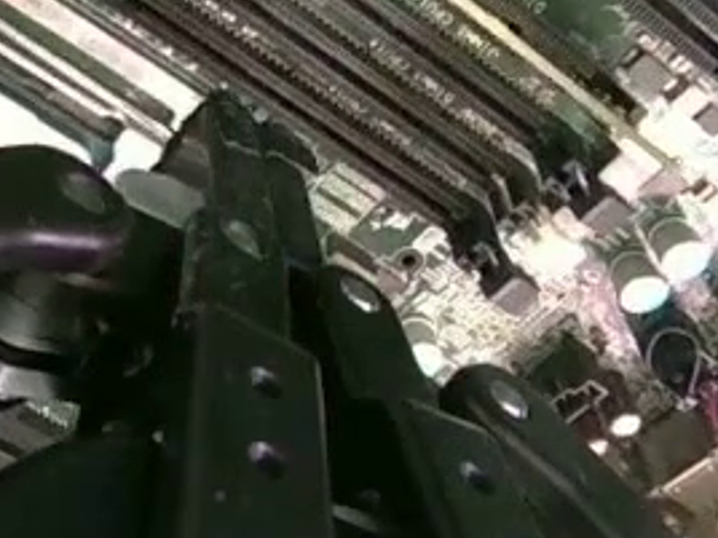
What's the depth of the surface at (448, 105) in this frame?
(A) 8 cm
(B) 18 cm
(B) 18 cm

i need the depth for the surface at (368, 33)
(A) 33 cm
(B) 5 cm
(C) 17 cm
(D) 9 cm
(C) 17 cm

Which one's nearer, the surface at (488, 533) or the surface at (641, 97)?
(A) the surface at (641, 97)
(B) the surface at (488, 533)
(B) the surface at (488, 533)

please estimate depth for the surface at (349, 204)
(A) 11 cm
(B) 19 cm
(B) 19 cm

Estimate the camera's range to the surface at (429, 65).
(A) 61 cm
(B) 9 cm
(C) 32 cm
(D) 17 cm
(D) 17 cm

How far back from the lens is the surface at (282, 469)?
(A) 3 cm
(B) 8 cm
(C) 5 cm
(B) 8 cm

